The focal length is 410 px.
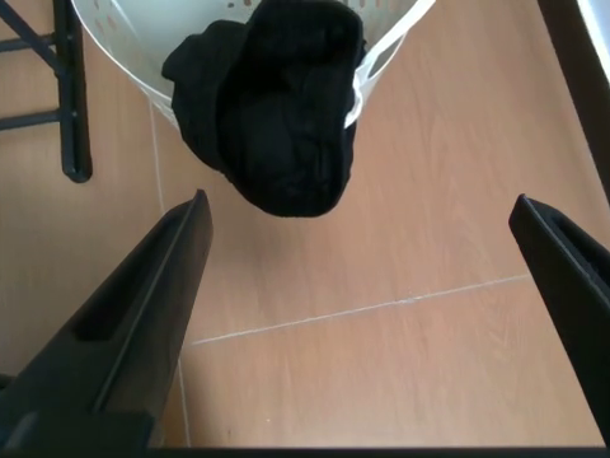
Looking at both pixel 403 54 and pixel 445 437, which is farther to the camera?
pixel 403 54

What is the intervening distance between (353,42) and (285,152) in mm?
121

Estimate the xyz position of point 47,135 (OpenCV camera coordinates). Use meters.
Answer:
(-0.464, -0.169, 0.780)

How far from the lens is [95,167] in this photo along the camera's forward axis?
0.765 metres

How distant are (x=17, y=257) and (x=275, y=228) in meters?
0.436

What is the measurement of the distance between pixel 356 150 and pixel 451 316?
0.341 m

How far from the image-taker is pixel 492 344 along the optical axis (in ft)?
2.239

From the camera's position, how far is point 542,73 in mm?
817

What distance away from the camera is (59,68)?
75.5 cm

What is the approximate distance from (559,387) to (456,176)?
40.2cm

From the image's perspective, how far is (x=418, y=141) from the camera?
775 mm

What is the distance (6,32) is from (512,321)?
1.086 metres

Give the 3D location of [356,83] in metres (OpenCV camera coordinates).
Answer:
(0.049, -0.136, 0.386)

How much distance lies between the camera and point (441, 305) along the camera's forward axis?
70.0 cm

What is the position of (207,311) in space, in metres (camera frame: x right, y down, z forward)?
(-0.159, 0.135, 0.700)

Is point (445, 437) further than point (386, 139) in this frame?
No

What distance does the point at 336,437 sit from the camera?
25.58 inches

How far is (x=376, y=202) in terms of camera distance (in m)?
0.747

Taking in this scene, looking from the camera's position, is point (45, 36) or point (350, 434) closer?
point (350, 434)

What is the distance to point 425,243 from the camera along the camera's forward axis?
72.7 cm

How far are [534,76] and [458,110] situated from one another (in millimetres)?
187
